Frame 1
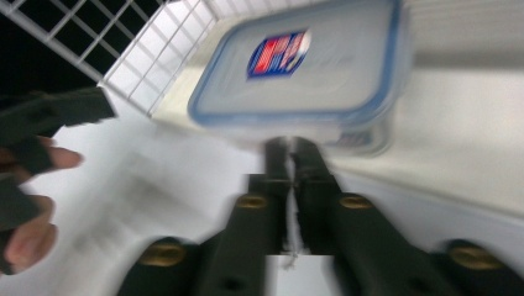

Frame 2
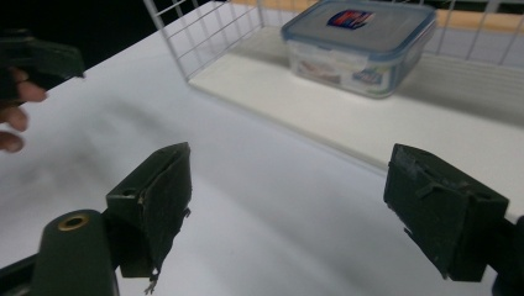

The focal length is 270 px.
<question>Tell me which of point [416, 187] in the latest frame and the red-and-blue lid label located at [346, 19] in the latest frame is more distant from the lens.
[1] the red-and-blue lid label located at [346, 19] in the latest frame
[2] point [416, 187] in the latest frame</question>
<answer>[1]</answer>
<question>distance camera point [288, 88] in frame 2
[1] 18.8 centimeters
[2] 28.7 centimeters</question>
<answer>[2]</answer>
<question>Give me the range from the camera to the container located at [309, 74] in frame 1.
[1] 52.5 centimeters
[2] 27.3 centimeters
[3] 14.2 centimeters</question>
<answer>[3]</answer>
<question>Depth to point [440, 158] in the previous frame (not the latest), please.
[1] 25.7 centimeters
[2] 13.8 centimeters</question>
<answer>[2]</answer>
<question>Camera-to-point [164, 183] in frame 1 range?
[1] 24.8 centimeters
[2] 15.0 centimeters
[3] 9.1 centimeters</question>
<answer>[1]</answer>
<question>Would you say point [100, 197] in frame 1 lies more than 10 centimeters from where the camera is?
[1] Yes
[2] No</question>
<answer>[1]</answer>
